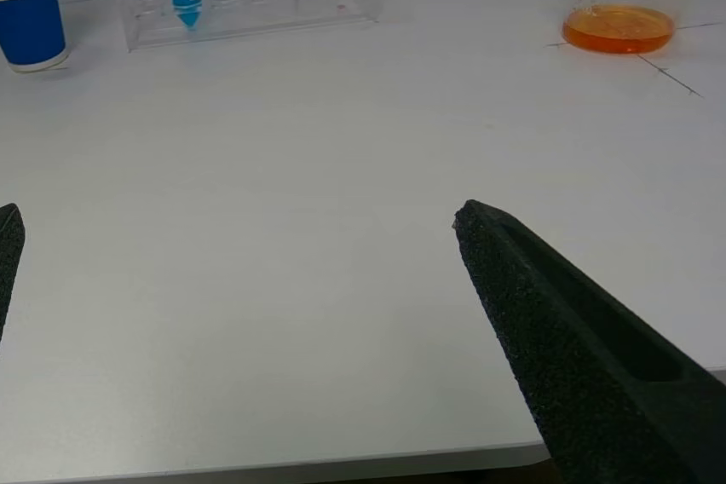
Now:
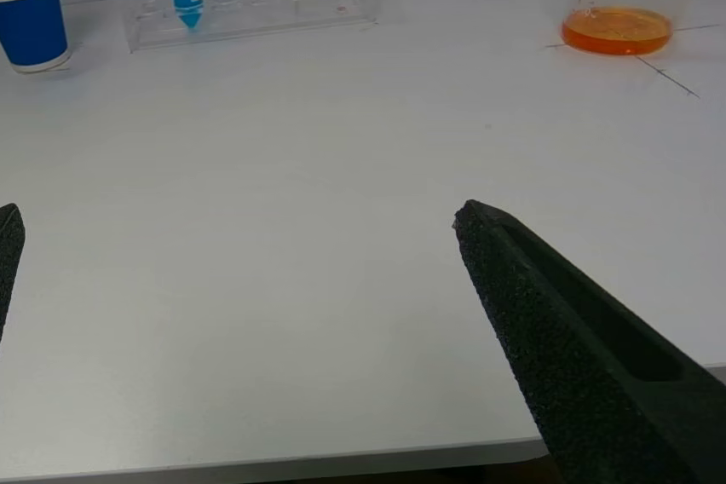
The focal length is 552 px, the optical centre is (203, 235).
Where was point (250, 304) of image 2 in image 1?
[250, 306]
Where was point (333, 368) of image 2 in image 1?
[335, 371]
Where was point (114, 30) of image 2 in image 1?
[113, 29]
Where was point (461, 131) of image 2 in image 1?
[462, 131]
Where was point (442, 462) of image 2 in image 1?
[444, 465]
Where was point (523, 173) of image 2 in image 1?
[525, 173]
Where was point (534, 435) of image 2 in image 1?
[536, 438]
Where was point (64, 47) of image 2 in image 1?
[62, 46]
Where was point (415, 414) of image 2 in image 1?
[417, 417]
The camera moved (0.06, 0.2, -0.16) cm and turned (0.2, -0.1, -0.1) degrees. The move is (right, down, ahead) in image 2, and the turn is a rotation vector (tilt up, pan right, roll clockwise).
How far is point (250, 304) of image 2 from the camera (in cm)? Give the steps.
In image 1: (250, 306)
Lens distortion: small
Corrected for the turn = (250, 306) rotated by (-0.2, 0.1, 0.1) degrees = (251, 308)
Parallax in y = 308 - 304 = 4 px, too small to triangulate
Depth by eye ≈ 27.7 cm
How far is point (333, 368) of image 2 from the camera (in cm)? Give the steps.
In image 1: (335, 371)
Lens distortion: small
Corrected for the turn = (335, 371) rotated by (-0.2, 0.1, 0.1) degrees = (336, 373)
Parallax in y = 373 - 368 = 5 px, too small to triangulate
Depth by eye ≈ 24.4 cm
